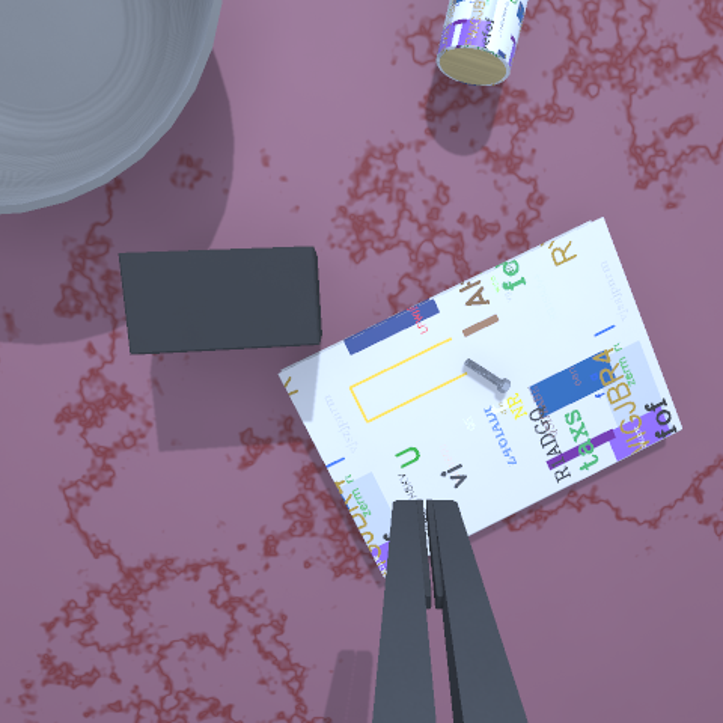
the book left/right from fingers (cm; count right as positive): 2.5
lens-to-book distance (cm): 23.9
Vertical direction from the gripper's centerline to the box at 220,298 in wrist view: up
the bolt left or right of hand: right
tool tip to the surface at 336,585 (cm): 15.2
